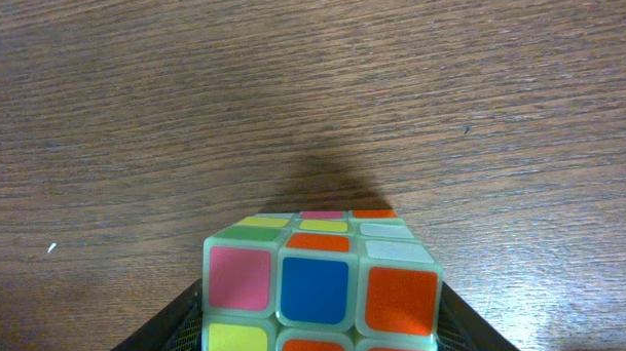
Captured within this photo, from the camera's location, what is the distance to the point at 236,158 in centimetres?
13.5

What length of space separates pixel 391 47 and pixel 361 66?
13 mm

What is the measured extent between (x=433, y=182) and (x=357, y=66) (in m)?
0.053

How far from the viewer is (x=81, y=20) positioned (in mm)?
136

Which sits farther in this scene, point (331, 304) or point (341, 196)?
point (341, 196)

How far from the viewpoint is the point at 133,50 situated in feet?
0.444

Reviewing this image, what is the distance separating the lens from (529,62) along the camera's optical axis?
0.121m

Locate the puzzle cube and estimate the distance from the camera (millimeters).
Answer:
(318, 289), 77 millimeters

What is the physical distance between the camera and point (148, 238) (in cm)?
14.2

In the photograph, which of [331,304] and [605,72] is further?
[605,72]

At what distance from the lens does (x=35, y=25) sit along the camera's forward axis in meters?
0.139

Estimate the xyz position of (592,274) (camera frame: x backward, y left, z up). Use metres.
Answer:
(-0.125, -0.104, -0.037)

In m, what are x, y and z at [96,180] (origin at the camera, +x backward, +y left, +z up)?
(-0.142, 0.094, -0.002)

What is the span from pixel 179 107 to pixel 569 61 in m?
0.148

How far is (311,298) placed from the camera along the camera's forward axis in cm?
7.8

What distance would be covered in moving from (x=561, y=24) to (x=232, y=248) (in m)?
0.135

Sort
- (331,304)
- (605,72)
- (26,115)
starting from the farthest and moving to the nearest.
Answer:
(26,115) → (605,72) → (331,304)

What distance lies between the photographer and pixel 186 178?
0.452 ft
